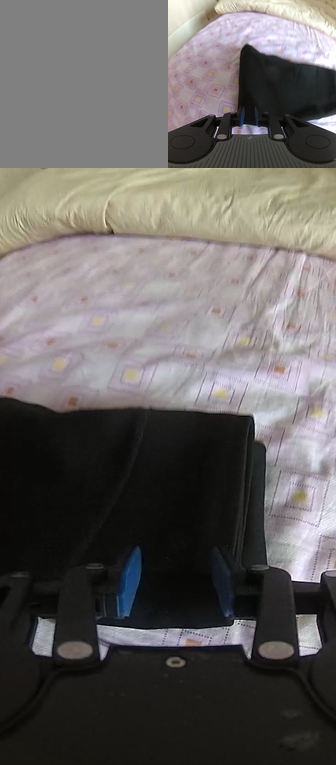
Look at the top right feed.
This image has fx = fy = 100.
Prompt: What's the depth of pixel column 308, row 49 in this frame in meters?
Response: Roughly 0.337 m.

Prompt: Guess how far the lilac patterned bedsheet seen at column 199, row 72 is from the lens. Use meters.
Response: Roughly 0.269 m.

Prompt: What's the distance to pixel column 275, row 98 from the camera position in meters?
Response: Roughly 0.212 m.

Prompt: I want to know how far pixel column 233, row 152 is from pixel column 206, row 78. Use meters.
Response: Roughly 0.252 m.

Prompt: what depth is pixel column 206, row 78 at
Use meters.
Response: Roughly 0.258 m.

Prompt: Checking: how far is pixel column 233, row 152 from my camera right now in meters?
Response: Roughly 0.045 m.

